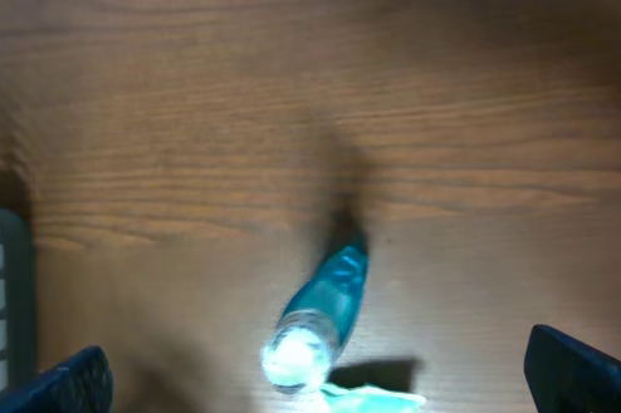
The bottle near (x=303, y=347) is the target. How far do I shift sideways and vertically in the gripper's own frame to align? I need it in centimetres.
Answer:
Left by 0.2 cm and down by 5.8 cm.
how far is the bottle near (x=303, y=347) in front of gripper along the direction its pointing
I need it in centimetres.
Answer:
About 7.5 cm.
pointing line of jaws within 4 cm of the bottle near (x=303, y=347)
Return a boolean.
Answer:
False
